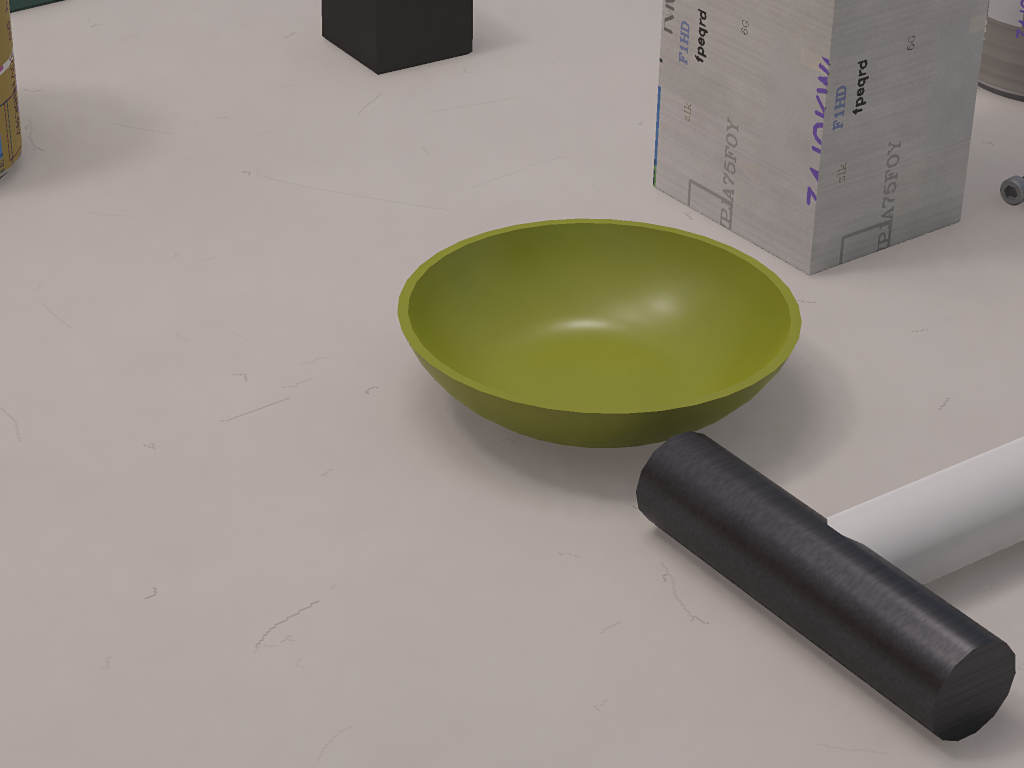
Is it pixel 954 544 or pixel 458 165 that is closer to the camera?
pixel 954 544

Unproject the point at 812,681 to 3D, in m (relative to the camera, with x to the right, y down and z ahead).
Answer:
(0.072, 0.072, 0.574)

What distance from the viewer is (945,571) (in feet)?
1.97

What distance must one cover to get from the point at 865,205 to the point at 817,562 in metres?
0.21

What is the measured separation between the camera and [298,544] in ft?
2.03

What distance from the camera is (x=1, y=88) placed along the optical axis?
78.5 centimetres

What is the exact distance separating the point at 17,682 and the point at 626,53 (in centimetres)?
42.5

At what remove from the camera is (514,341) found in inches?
27.70

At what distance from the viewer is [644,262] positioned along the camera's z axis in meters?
0.72

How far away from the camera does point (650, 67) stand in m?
0.90

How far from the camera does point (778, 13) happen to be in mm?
728

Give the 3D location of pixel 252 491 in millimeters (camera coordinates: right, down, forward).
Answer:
(-70, 29, 641)

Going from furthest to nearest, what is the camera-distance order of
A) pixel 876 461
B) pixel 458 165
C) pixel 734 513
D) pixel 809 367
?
pixel 458 165 → pixel 809 367 → pixel 876 461 → pixel 734 513

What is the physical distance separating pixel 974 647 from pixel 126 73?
0.46m

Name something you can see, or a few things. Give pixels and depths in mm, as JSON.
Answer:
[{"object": "bowl", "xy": [598, 329], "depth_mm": 712}]

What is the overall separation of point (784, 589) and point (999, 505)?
0.07m

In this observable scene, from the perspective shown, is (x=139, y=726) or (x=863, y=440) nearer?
(x=139, y=726)

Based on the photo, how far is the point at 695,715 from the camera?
0.56 m
